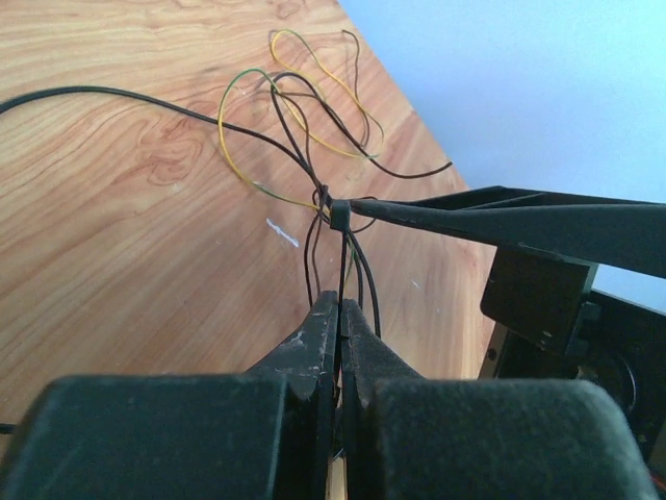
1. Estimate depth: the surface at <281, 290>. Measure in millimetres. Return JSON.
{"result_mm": 221}
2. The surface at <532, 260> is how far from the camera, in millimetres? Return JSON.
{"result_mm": 171}
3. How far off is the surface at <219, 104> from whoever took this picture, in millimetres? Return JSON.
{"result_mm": 248}
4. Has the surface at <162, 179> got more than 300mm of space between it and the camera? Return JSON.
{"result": false}
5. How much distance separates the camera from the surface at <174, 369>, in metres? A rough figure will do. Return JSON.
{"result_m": 0.16}
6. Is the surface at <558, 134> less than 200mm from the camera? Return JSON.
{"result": false}
